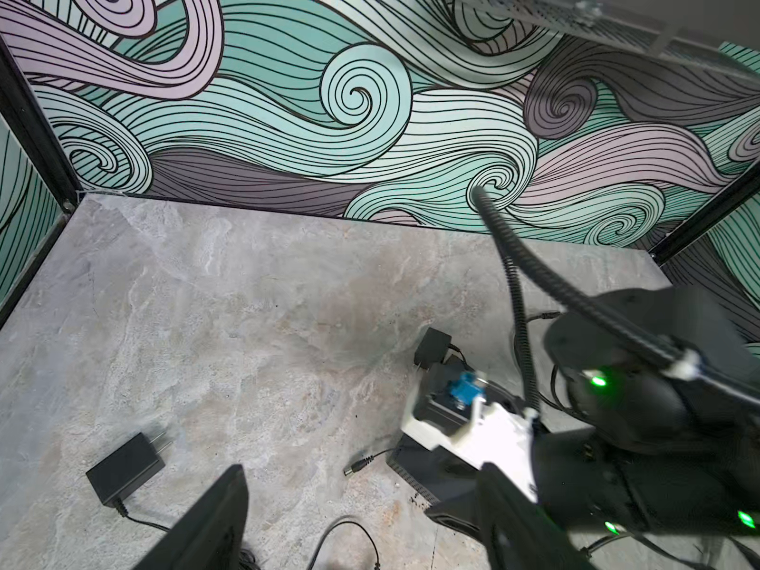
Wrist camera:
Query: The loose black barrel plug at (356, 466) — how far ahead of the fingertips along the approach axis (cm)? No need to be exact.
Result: Around 17 cm to go.
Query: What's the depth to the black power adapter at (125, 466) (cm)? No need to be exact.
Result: Roughly 29 cm.
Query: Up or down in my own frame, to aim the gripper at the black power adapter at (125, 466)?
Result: Shift down.
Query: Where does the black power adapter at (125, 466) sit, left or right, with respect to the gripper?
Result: Left, I think.
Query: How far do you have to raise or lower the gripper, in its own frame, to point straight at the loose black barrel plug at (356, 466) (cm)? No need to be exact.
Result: Go 23 cm down.
